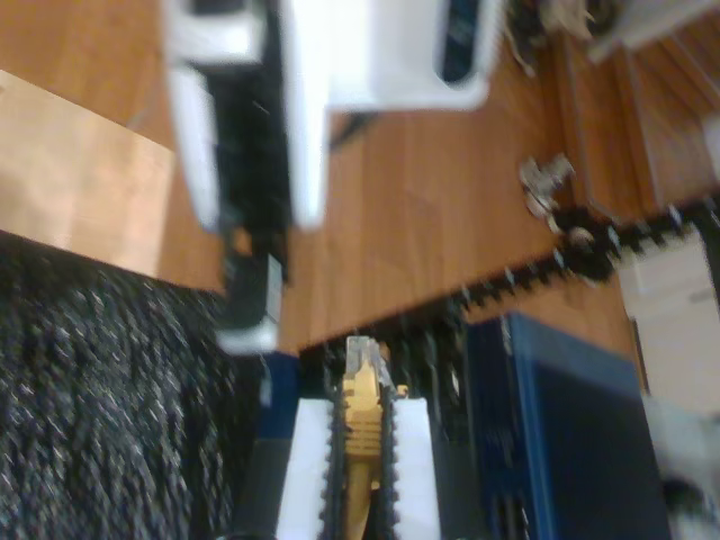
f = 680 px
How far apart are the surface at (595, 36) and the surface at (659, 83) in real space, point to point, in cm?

39

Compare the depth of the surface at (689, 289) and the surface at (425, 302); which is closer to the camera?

surface at (425, 302)

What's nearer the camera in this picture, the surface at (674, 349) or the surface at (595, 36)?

surface at (674, 349)

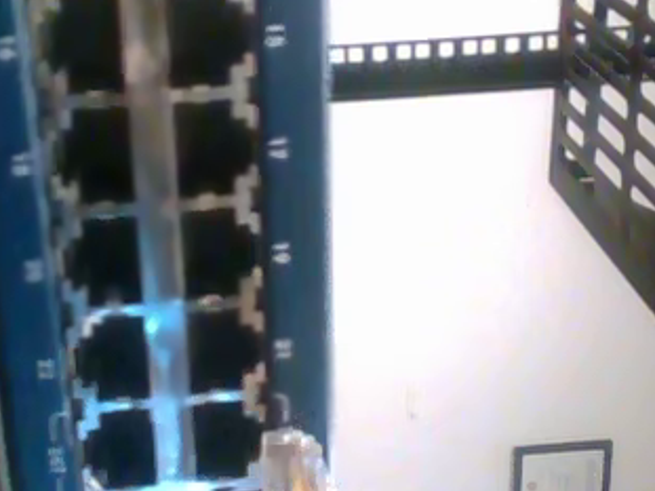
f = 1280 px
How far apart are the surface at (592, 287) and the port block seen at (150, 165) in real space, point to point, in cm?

468

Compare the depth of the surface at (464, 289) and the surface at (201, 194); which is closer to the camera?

surface at (201, 194)

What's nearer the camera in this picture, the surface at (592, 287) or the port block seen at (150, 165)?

port block seen at (150, 165)

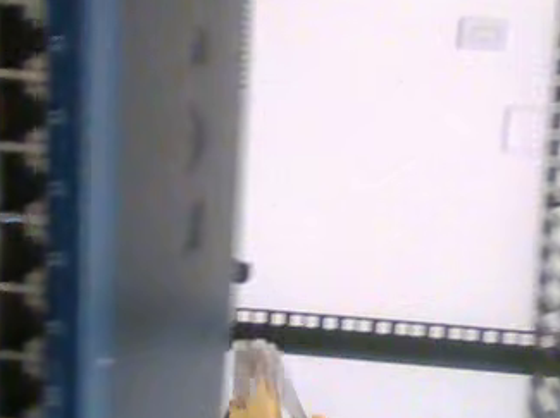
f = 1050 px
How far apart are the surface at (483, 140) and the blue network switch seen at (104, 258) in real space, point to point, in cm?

358

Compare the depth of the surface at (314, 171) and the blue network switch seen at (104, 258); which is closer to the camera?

blue network switch seen at (104, 258)

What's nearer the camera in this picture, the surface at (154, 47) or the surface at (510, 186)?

surface at (154, 47)

